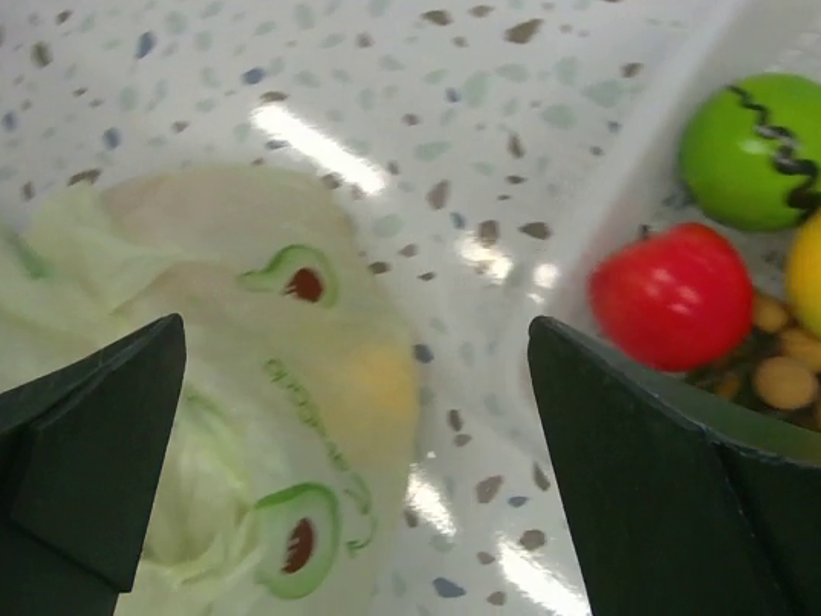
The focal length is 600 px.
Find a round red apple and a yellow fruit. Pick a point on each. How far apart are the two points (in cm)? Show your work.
Round red apple: pixel (673, 295), depth ≈ 29.1 cm
Yellow fruit: pixel (812, 278), depth ≈ 27.6 cm
Difference across the image ≈ 5.8 cm
Depth difference = 29.1 - 27.6 = 1.5 cm
Total distance = sqrt(difference across the image^2 + depth difference^2) = sqrt(5.8^2 + 1.5^2) = 6.0 cm
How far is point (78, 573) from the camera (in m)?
0.09
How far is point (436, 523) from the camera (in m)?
0.38
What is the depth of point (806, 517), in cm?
5.6
